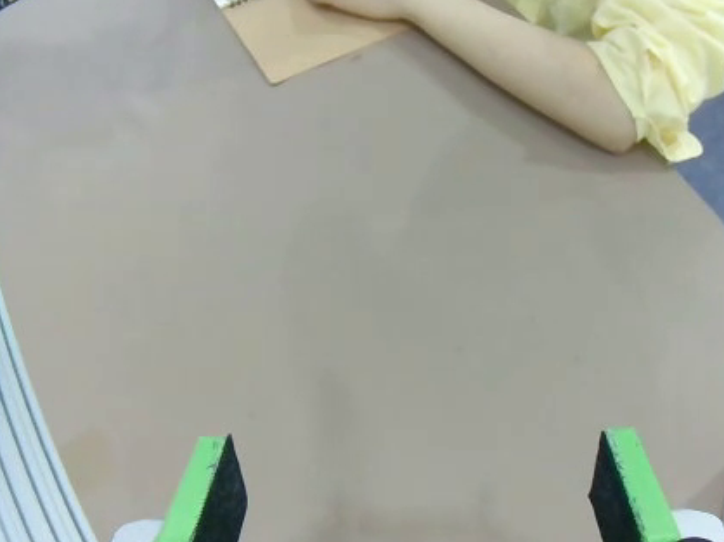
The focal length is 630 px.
Input: What is the depth value of pixel x=316, y=480? Give it in m. Number only.
Output: 0.439
Input: What's the distance between pixel x=366, y=213 and pixel x=316, y=480? Give it in m. Number only.
Output: 0.223
Input: Could you estimate how far pixel x=156, y=373 is from the camera? Give it in m. Number only.
Output: 0.478
Input: So how far is pixel x=328, y=38 from pixel x=639, y=411? Give it in m. Number only.
Output: 0.463
Input: Quick check: how far is pixel x=679, y=381 from pixel x=156, y=373? Give it in m. Number only.
Output: 0.418
Input: Which has the lower depth value, pixel x=328, y=38 or pixel x=679, y=381?
Output: pixel x=679, y=381
Input: Assess if pixel x=366, y=213 is at a larger distance from the camera than pixel x=639, y=411. Answer yes or no.
Output: yes
Input: Camera-to-pixel x=155, y=302 range? Give it in m. Number only.
Output: 0.504
